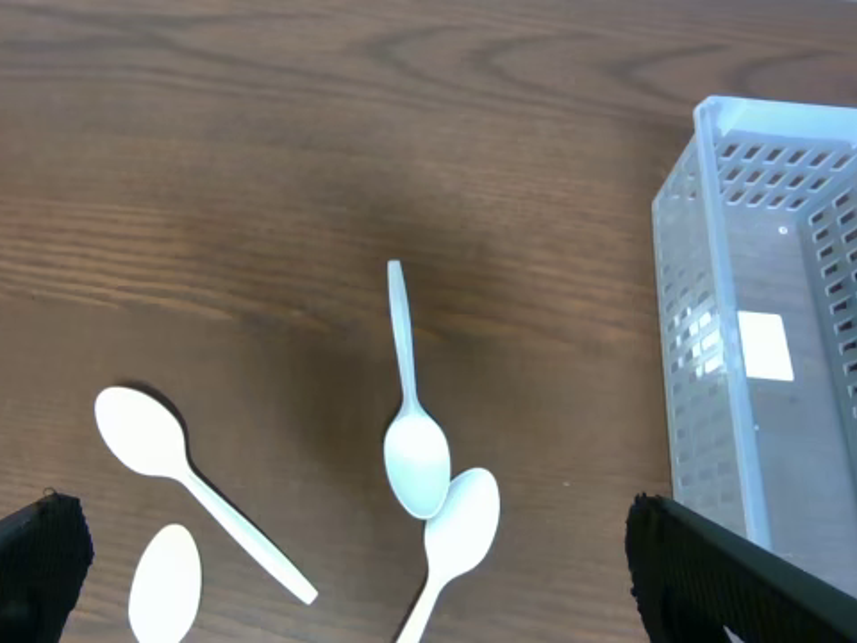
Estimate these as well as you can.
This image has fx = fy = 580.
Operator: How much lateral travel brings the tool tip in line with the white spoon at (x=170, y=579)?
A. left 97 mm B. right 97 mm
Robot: A. left 97 mm
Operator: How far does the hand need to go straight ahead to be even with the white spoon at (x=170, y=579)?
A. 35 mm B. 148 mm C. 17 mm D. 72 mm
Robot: B. 148 mm
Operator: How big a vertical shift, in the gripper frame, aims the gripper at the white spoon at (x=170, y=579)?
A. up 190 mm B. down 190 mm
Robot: B. down 190 mm
